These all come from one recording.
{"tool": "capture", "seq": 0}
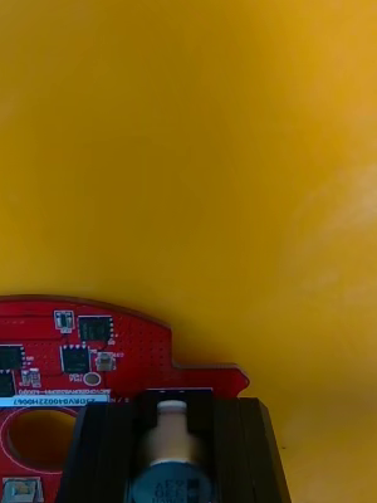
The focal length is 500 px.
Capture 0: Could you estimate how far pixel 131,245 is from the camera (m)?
~0.090 m.
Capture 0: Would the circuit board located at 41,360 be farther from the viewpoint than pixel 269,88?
Yes.
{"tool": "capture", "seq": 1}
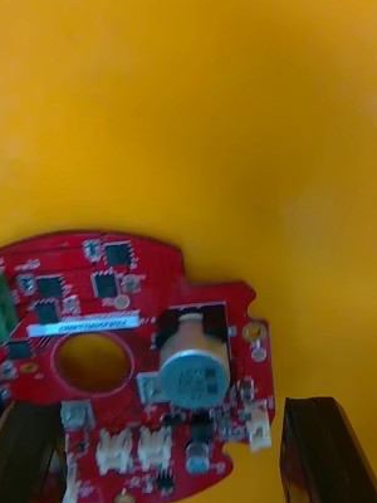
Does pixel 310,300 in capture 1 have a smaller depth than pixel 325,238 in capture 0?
No.
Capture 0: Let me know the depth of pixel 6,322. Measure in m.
~0.095 m.
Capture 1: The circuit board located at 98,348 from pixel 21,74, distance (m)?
~0.074 m.
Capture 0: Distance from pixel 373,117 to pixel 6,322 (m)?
~0.075 m.
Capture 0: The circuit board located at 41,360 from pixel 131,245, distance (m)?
~0.031 m.
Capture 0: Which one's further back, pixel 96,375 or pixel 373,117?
Pixel 96,375.
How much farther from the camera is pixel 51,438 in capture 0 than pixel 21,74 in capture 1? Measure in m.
0.022 m.
